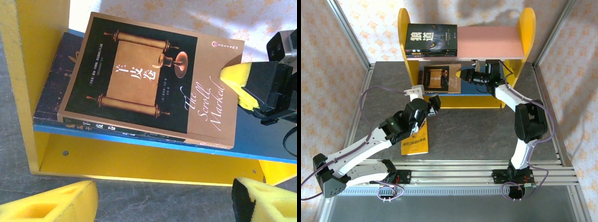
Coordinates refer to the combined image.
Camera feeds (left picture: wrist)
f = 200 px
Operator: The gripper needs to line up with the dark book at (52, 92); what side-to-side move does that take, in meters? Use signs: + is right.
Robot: -0.133
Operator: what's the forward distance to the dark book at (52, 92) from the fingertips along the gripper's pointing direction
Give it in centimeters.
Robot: 15.1
